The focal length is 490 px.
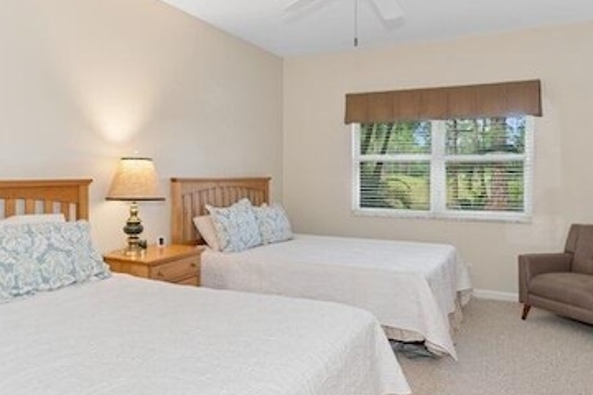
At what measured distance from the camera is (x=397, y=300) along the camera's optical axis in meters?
3.38

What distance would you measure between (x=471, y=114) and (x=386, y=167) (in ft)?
3.52

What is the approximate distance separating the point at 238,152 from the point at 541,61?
3093 millimetres

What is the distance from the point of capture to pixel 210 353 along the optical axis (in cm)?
166

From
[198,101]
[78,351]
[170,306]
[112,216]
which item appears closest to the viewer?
[78,351]

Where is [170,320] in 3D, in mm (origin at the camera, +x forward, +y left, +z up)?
(2024, 517, -499)

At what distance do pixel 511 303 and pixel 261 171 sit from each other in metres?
2.87

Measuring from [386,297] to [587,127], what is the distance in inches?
109

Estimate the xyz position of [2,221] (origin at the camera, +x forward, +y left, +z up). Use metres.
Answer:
(2.60, 1.57, -0.12)

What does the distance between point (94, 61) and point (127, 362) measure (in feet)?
8.13

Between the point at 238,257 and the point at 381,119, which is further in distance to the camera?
the point at 381,119

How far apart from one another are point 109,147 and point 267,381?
258cm

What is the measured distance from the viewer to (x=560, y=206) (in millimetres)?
4732

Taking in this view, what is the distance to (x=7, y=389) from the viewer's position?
1368 millimetres

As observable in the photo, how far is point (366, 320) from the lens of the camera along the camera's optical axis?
2.14m

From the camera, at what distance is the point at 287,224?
473cm

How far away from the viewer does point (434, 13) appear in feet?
14.0

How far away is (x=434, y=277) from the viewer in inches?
137

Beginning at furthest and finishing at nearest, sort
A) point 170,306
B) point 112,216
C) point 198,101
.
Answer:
point 198,101 > point 112,216 > point 170,306

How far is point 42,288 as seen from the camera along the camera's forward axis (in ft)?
7.99

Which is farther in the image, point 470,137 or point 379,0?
point 470,137

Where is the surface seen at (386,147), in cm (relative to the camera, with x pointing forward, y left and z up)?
(549, -100, 57)
